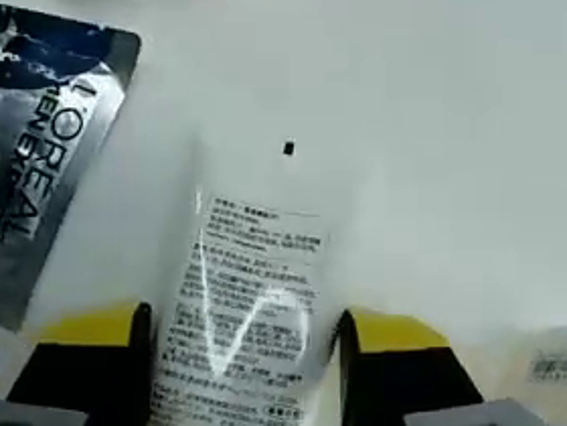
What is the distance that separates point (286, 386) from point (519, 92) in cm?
15.3

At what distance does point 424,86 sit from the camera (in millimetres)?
162

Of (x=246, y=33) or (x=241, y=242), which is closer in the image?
(x=241, y=242)

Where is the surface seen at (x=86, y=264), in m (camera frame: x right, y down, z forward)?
(-0.064, 0.019, 0.131)

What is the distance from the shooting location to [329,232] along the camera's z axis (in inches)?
5.65

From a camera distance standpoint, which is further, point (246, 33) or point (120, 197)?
point (246, 33)

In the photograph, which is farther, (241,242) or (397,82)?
(397,82)

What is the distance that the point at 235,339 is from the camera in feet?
0.431

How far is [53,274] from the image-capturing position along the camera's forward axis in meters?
0.129

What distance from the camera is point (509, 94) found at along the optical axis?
0.166 meters

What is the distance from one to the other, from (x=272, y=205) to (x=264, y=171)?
13 mm

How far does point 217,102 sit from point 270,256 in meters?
0.059

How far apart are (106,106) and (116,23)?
4.2 centimetres

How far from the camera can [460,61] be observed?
0.167 m

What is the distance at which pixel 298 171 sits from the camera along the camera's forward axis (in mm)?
148

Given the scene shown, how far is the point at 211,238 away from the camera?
0.139m

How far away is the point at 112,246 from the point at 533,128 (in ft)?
0.572

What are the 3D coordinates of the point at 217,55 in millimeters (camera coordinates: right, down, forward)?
(-25, -60, 156)

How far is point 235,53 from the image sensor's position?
0.516 feet

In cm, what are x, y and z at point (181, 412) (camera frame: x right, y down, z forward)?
(-3.0, 6.5, 12.3)

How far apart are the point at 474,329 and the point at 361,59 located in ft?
0.370
